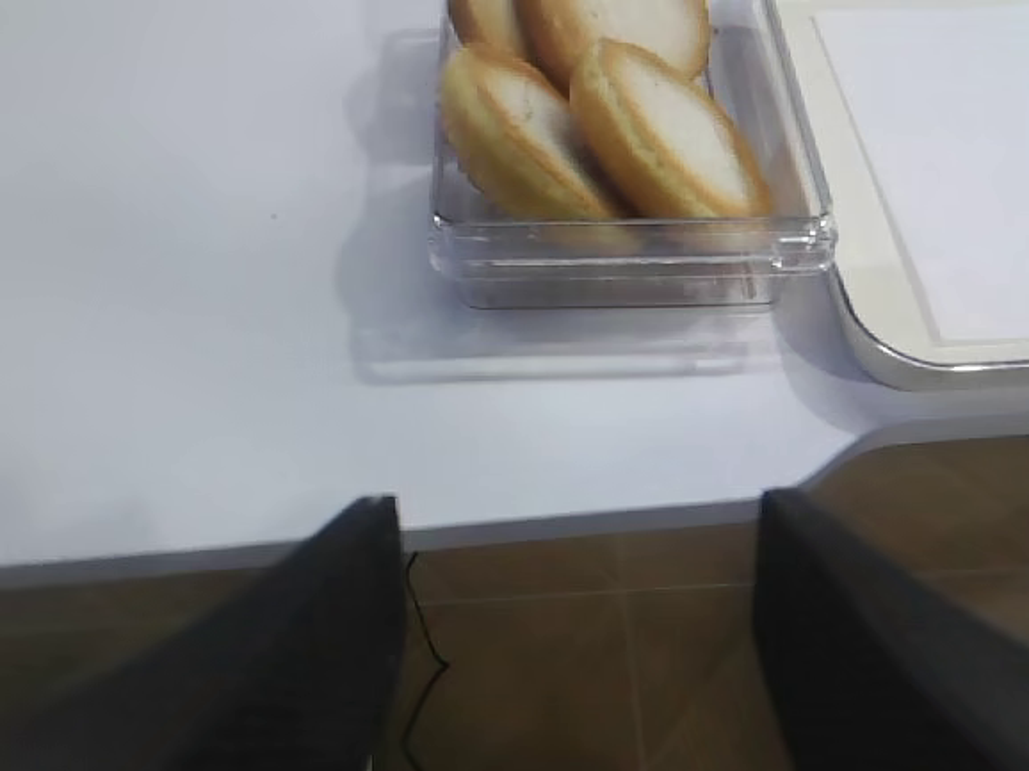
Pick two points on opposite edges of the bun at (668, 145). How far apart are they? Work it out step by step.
Physical span ≈ 7.2 cm
Edge pixels: (595, 47), (722, 217)
Span in the image = sqrt((722 - 595)^2 + (217 - 47)^2) = 212 px
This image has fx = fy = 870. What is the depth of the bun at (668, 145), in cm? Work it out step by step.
Depth = focal length * physical span / span in the image = 870 * 7.2 / 212 = 29.5 cm
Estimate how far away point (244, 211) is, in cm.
35.1
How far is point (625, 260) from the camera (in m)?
0.28
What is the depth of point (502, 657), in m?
1.11
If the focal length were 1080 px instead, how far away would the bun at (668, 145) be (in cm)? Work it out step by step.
Depth = focal length * physical span / span in the image = 1080 * 7.2 / 212 = 36.7 cm
